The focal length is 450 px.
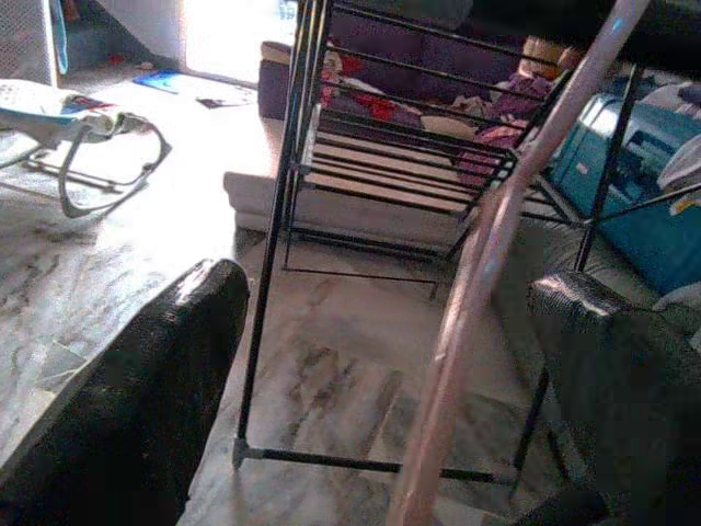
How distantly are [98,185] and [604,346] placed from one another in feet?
5.321

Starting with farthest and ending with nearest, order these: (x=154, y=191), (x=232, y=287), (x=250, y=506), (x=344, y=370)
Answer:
(x=154, y=191)
(x=344, y=370)
(x=250, y=506)
(x=232, y=287)

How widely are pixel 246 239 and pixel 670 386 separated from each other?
1.365m

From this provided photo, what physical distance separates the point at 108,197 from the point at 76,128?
268 millimetres

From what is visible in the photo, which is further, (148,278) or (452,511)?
(148,278)

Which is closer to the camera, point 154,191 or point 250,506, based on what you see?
point 250,506

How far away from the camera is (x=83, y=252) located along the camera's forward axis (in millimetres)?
1161

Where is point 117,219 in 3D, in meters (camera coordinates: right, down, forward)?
(-0.696, -0.121, 1.308)

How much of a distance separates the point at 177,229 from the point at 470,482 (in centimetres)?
104.1

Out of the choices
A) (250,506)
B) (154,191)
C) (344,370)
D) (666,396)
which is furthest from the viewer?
(154,191)

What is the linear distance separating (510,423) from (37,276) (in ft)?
3.844

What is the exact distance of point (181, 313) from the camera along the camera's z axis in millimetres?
72

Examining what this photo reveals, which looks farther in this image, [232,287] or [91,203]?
[91,203]

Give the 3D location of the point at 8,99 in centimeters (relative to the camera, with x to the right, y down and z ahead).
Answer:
(-95.6, -45.1, 122.1)

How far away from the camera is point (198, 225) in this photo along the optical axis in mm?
1380

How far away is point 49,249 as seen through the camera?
3.749 ft

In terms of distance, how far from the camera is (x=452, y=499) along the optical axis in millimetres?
834

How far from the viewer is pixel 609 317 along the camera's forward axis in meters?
0.077

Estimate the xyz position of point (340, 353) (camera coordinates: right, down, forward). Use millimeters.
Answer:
(-25, 228, 1075)

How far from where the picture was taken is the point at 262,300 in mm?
709

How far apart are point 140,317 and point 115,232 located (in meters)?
1.351

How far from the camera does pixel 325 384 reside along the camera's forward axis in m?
0.992

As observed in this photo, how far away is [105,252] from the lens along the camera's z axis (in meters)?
1.181
